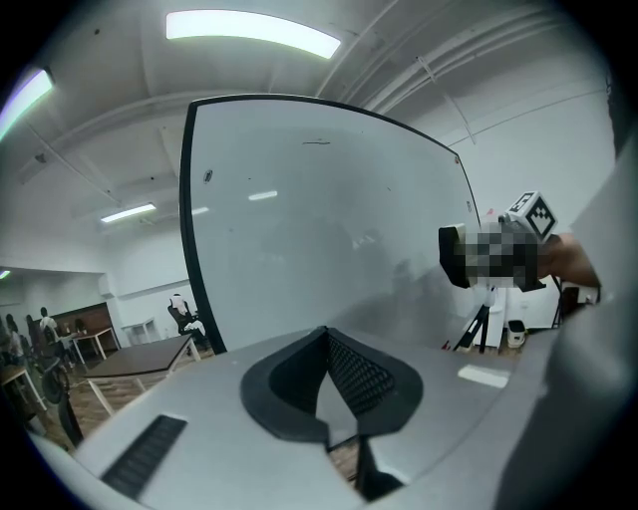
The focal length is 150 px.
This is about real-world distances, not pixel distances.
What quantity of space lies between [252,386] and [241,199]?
9.65 inches

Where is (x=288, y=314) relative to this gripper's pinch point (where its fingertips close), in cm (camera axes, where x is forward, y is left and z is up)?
(12.3, 6.2, -4.7)

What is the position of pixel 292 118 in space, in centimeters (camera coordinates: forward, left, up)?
(26.3, 6.3, 29.6)

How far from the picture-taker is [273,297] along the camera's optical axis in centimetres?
22.7

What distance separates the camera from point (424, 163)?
17.01 inches

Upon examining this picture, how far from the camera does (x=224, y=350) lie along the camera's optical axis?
0.189 metres

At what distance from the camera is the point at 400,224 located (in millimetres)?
345

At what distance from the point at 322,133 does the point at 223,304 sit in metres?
0.384

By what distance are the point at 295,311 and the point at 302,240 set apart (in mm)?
119

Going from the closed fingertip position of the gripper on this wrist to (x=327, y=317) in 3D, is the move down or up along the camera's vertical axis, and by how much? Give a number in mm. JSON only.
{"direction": "down", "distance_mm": 62}

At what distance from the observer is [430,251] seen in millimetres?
388

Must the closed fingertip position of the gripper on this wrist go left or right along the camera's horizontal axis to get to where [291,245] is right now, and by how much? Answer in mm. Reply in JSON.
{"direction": "left", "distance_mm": 57}

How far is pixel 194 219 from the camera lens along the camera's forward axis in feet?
0.623

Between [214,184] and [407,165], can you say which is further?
[407,165]

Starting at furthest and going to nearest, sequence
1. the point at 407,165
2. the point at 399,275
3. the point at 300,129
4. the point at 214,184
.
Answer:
1. the point at 407,165
2. the point at 399,275
3. the point at 300,129
4. the point at 214,184

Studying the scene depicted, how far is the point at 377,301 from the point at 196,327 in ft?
11.756

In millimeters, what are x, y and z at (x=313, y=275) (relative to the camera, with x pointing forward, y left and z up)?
(254, 13, -38)

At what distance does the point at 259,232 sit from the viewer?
22.7cm

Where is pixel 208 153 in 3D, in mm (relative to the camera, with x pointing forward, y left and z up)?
(200, 197, 174)

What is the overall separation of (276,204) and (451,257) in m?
0.312

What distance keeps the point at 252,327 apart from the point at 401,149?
0.592 metres

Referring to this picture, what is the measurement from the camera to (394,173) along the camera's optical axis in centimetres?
35.6

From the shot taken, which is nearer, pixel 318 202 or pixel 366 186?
pixel 318 202

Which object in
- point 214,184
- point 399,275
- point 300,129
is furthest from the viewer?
point 399,275

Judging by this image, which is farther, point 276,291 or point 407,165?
point 407,165

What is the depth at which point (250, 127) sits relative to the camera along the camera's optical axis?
229mm

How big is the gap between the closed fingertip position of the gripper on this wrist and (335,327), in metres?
0.174
